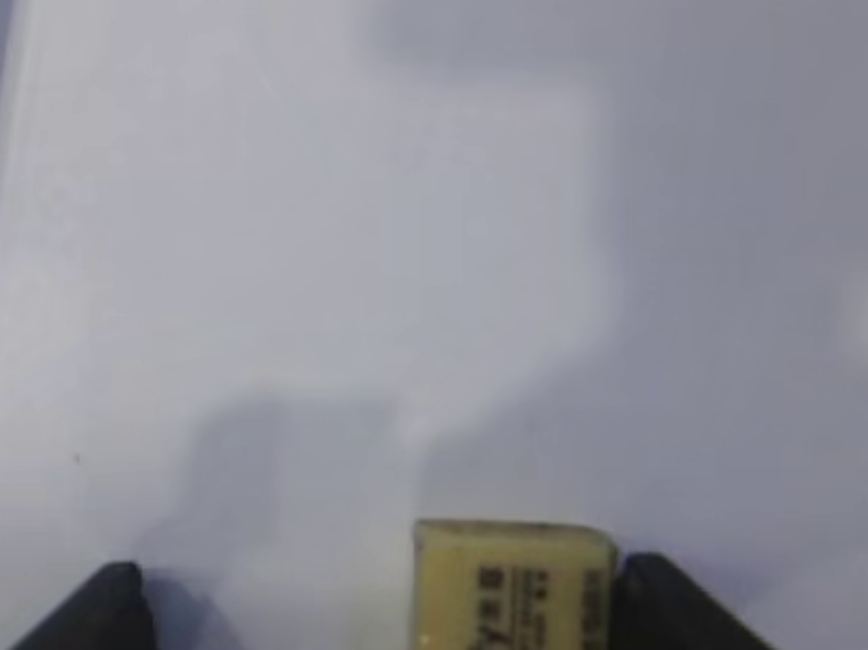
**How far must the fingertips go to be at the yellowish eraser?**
0.017m

